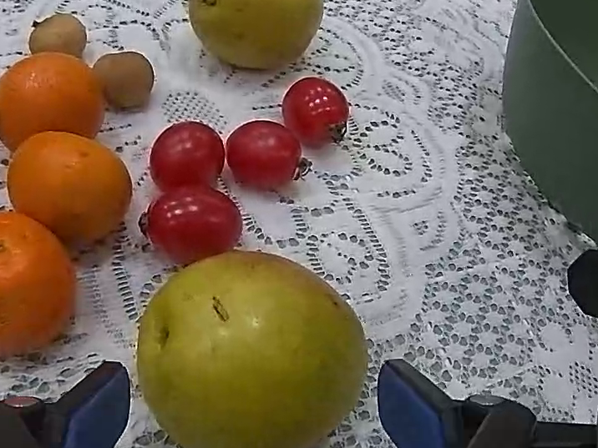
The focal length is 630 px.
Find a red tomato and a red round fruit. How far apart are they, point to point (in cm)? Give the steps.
Red tomato: pixel (312, 106), depth ~ 26.9 cm
Red round fruit: pixel (191, 223), depth ~ 21.6 cm
Offset across the image ~ 7.0 cm
Depth offset = 26.9 - 21.6 = 5.3 cm
Straight-line distance = sqrt(offset across the image**2 + depth offset**2) = sqrt(7.0**2 + 5.3**2) = 8.8 cm
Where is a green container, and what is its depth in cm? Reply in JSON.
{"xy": [595, 53], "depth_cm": 34.9}
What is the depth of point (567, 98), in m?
0.236
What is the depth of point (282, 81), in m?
0.311
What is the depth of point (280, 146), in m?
0.249
